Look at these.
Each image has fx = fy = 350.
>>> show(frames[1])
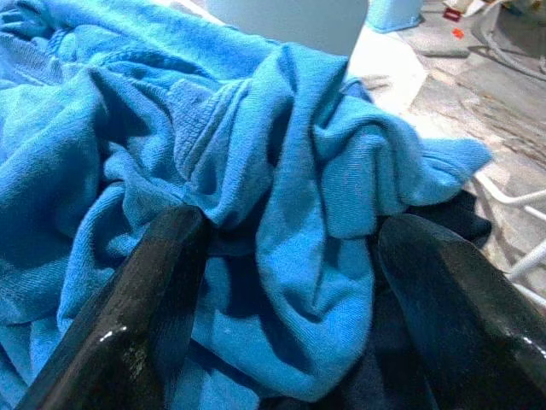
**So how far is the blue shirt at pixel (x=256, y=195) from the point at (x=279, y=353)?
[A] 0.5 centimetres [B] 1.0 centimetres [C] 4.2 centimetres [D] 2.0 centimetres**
[C] 4.2 centimetres

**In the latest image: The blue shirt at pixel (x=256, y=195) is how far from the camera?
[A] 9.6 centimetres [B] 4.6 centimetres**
[A] 9.6 centimetres

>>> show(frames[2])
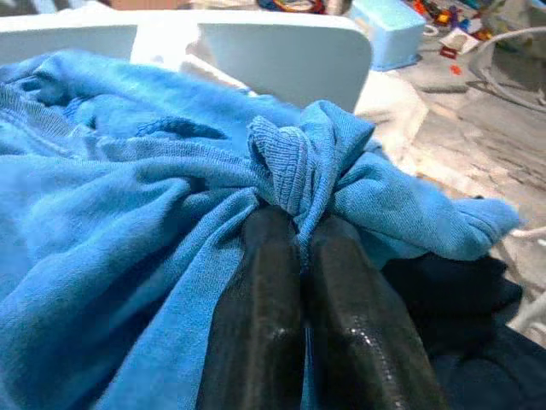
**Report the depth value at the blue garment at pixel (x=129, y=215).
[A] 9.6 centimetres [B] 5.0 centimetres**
[A] 9.6 centimetres

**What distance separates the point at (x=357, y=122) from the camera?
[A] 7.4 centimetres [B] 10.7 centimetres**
[B] 10.7 centimetres

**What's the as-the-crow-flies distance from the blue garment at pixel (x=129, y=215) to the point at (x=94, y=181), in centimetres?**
1.9 centimetres

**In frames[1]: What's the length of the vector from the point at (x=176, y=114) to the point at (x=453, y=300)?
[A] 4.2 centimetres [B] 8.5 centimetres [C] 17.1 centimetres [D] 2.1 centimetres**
[B] 8.5 centimetres

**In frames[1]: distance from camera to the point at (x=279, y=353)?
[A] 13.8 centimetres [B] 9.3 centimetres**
[B] 9.3 centimetres

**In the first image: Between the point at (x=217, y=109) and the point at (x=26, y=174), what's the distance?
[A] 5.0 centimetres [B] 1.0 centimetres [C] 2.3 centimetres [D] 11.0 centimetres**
[A] 5.0 centimetres

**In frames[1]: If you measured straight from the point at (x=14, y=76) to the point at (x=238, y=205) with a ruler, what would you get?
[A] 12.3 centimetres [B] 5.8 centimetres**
[A] 12.3 centimetres

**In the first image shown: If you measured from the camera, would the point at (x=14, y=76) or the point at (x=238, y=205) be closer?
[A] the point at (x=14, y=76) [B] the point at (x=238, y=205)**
[B] the point at (x=238, y=205)

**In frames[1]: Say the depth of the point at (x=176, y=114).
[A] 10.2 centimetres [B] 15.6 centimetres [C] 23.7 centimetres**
[A] 10.2 centimetres

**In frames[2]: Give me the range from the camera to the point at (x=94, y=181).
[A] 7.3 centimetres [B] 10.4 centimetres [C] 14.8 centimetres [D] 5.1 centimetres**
[B] 10.4 centimetres

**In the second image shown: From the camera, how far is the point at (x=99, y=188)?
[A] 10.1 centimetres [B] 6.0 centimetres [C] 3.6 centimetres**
[A] 10.1 centimetres

